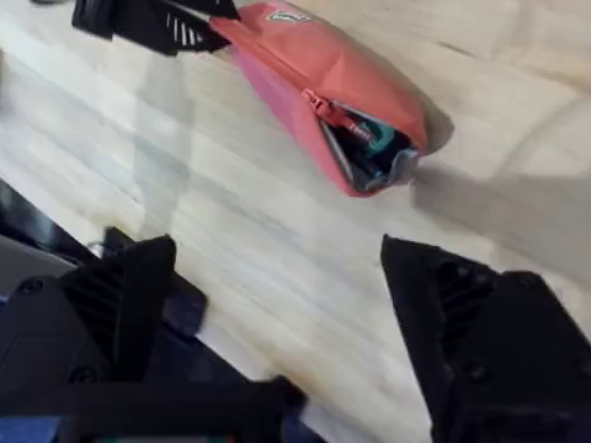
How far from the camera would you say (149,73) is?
1.842 ft

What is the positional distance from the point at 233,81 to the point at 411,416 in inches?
16.09

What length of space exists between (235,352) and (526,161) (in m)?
0.408

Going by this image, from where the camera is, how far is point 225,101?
511mm

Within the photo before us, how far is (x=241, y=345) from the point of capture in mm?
583

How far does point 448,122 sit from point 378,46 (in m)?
0.095

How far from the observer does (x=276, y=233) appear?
0.515 m

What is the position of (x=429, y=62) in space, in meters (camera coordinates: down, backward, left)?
(-0.139, -0.394, -0.115)

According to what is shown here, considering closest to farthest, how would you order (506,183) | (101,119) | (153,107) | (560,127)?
(560,127) < (506,183) < (153,107) < (101,119)

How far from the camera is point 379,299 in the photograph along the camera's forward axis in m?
0.467

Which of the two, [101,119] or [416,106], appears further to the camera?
[101,119]

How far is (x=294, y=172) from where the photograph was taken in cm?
48.6

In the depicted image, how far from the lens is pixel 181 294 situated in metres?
0.601

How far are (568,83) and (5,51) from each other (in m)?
0.787

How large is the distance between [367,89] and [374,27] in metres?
0.098

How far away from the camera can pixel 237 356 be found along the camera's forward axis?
0.590m

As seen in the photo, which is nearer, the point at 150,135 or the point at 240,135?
the point at 240,135

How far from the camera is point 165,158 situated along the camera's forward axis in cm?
57.8

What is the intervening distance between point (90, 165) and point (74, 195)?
0.069m

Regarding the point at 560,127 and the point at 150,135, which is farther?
the point at 150,135

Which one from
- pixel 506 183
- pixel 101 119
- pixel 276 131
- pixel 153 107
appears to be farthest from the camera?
pixel 101 119

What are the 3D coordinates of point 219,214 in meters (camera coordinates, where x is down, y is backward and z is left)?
(-0.008, -0.552, 0.094)

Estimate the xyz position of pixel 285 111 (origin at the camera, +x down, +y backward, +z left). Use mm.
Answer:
(-102, -414, 10)
